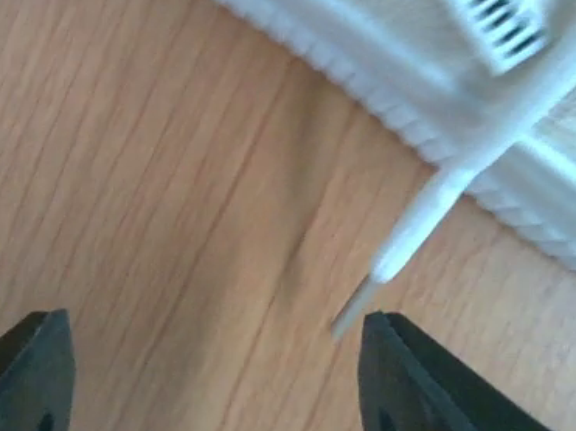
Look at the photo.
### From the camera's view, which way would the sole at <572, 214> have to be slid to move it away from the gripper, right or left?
right

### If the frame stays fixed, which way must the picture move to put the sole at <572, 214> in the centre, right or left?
left

